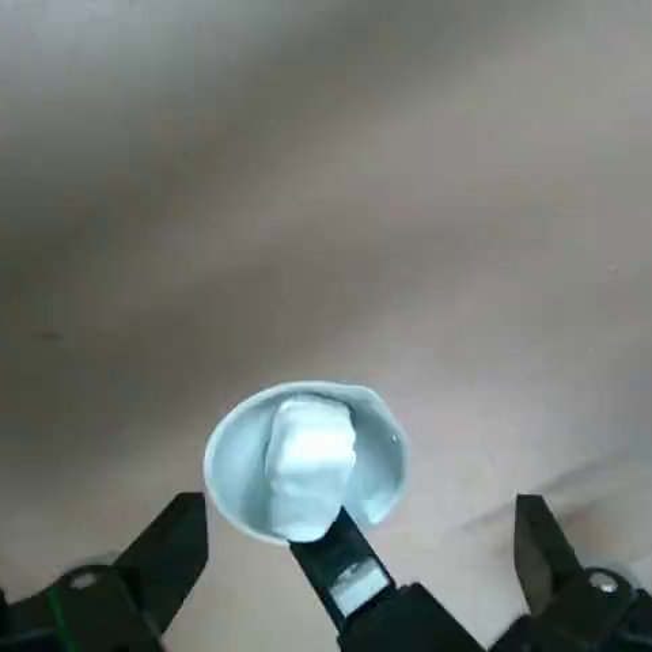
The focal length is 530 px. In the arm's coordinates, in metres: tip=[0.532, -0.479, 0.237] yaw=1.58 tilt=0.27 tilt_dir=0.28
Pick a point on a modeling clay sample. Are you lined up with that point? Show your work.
Modeling clay sample: at (310, 463)
Spot straight below the gripper: (362, 399)
Gap right in the picture: about -0.020 m
Gap up in the picture: about -0.012 m
Picture right, in the arm's axes = (cos(yaw), sin(yaw)) = (cos(1.58), sin(1.58)) = (-0.009, 1.000)
Picture up, in the arm's axes = (-sin(yaw), cos(yaw)) = (-1.000, -0.009)
Move = gap right * picture right + gap up * picture up = -0.020 * (-0.009, 1.000) + (-0.012) * (-1.000, -0.009) = (0.012, -0.020) m
Goal = tip + move = (0.532, -0.479) + (0.012, -0.020) = (0.544, -0.499) m
Length of the move = sqrt(0.012^2 + (-0.020)^2) = 0.023 m
Lined up (within 0.02 m)? 0.023 >= 0.02, so no
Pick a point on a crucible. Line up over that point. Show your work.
Crucible: at (234, 469)
Spot straight below the gripper: (362, 399)
Gap right in the picture: about -0.050 m
Gap up in the picture: about -0.019 m
Picture right, in the arm's axes = (cos(yaw), sin(yaw)) = (cos(1.58), sin(1.58)) = (-0.009, 1.000)
Picture up, in the arm's axes = (-sin(yaw), cos(yaw)) = (-1.000, -0.009)
Move = gap right * picture right + gap up * picture up = -0.050 * (-0.009, 1.000) + (-0.019) * (-1.000, -0.009) = (0.019, -0.050) m
Goal = tip + move = (0.532, -0.479) + (0.019, -0.050) = (0.551, -0.529) m
Length of the move = sqrt(0.019^2 + (-0.050)^2) = 0.053 m
Lined up already (within 0.02 m)? 0.053 >= 0.02, so no
